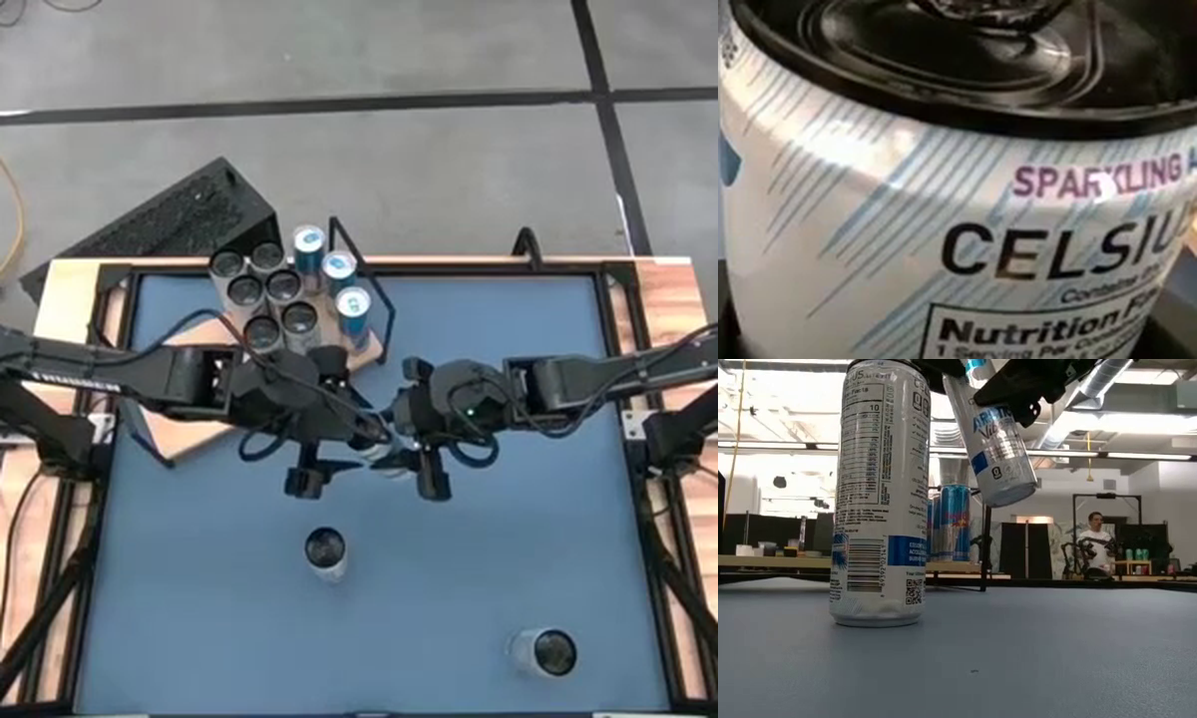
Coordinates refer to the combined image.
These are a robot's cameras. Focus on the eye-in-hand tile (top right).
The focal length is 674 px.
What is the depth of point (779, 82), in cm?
6.1
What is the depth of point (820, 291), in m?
0.067
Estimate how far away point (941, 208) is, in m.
0.058
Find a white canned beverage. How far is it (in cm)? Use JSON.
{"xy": [977, 223], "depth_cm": 5.8}
